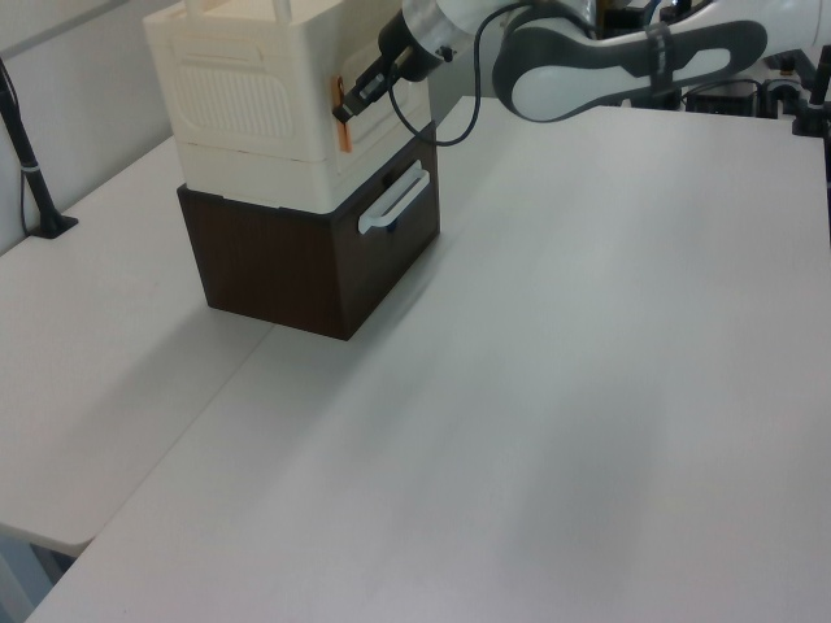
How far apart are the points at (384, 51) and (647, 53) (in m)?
0.30
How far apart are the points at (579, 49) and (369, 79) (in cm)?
26.9
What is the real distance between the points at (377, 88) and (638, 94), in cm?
30.8
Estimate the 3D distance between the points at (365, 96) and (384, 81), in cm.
2.9
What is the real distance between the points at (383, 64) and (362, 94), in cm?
4.1
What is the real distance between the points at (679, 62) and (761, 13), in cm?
8.3
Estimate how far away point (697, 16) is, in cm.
75.4
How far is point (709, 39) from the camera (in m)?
0.75
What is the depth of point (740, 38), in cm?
74.4
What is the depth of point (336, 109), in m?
1.01
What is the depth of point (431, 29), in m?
0.85
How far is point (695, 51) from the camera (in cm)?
75.3
